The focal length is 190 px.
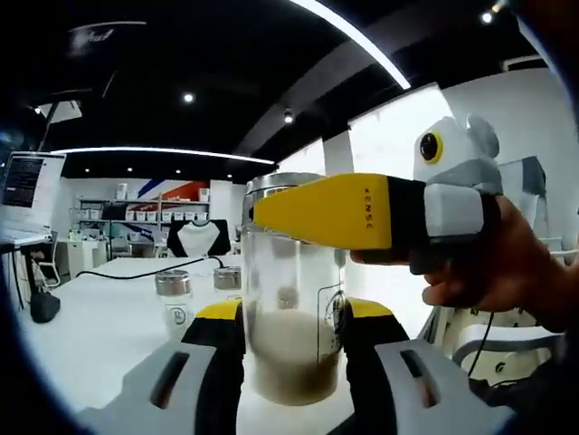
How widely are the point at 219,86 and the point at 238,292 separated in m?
2.897

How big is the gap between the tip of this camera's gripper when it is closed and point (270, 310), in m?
0.049

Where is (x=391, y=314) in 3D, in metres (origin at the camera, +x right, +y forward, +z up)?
(0.050, 0.081, -0.051)

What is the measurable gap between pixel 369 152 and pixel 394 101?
3.059 ft

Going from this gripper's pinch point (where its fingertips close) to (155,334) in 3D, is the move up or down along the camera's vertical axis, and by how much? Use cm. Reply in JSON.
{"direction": "down", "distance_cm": 10.3}

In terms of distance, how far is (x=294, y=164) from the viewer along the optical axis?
4204mm

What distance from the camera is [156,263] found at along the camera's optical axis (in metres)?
0.712

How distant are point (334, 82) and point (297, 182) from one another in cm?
278.5

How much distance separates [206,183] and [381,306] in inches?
221.46

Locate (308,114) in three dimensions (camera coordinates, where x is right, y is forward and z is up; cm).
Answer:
(22.7, 291.8, 173.7)

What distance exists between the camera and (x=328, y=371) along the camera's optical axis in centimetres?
7.3

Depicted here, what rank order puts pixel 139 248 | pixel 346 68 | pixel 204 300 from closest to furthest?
1. pixel 204 300
2. pixel 346 68
3. pixel 139 248

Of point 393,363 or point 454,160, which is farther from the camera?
point 454,160

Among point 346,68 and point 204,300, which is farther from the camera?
point 346,68

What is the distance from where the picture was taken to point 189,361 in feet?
0.153

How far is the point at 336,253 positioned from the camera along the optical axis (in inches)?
3.38

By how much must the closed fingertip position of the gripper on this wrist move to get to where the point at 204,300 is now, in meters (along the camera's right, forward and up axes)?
(-0.180, 0.201, -0.118)

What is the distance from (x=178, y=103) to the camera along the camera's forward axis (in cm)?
225.0

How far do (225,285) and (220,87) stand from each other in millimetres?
2903

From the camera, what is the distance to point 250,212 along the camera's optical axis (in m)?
0.082

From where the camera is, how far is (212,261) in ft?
2.896

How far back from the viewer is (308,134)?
3556mm

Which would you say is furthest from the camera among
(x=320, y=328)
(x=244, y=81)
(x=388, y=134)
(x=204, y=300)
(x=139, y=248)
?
(x=139, y=248)

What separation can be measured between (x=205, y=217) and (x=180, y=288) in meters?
5.090

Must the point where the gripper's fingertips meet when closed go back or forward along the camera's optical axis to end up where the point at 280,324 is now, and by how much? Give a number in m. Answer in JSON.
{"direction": "back", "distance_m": 0.050}

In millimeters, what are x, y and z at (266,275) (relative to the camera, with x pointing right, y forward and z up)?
(-13, 80, -26)
